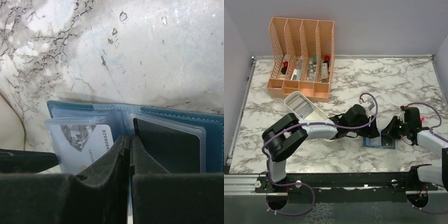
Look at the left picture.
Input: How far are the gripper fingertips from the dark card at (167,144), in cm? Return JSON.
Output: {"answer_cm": 3.2}
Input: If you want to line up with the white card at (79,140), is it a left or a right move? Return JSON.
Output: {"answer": "left"}
